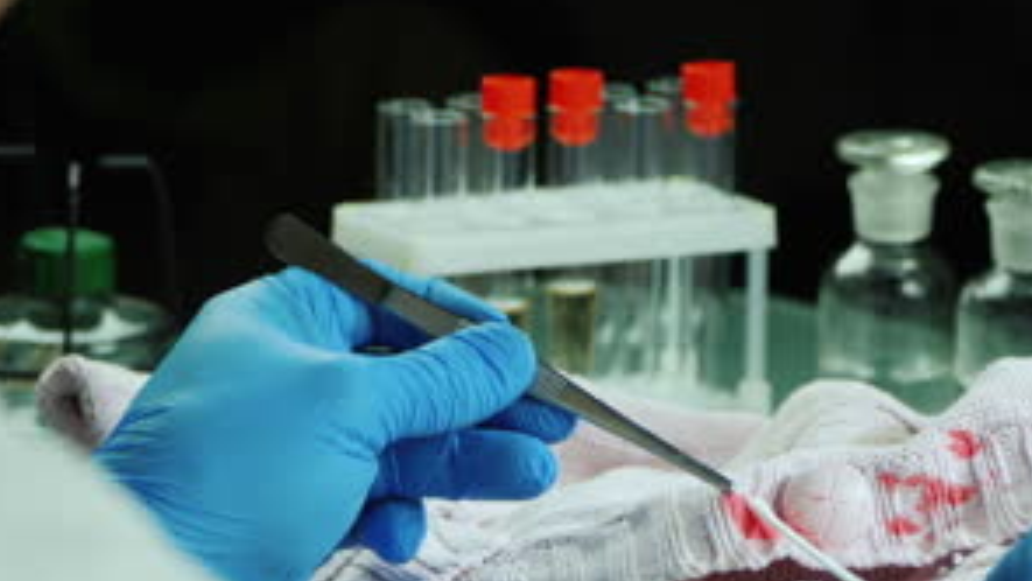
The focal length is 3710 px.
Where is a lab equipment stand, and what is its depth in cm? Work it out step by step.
Location: (585, 246)
Opposite edges: (334, 208), (767, 285)
Span in the image = sqrt((767 - 334)^2 + (285 - 208)^2) = 440 px
True span ≈ 18.1 cm
Distance = focal length * true span / span in the image = 3710 * 18.1 / 440 = 152.6 cm
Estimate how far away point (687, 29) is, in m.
1.799
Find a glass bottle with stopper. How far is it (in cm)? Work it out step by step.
Location: (890, 274)
Opposite edges: (890, 131), (890, 390)
Span in the image = 390 - 131 = 259 px
True span ≈ 10.9 cm
Distance = focal length * true span / span in the image = 3710 * 10.9 / 259 = 156.1 cm
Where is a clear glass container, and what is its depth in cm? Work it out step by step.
Location: (571, 173)
Opposite edges: (571, 372), (575, 68)
Span in the image = sqrt((575 - 571)^2 + (372 - 68)^2) = 304 px
True span ≈ 12.7 cm
Distance = focal length * true span / span in the image = 3710 * 12.7 / 304 = 155.0 cm
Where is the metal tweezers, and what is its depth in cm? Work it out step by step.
Location: (446, 323)
Opposite edges: (267, 229), (732, 488)
Span in the image = sqrt((732 - 267)^2 + (488 - 229)^2) = 532 px
True span ≈ 17.8 cm
Distance = focal length * true span / span in the image = 3710 * 17.8 / 532 = 124.1 cm
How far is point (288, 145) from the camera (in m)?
1.756
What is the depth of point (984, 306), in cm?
151.7
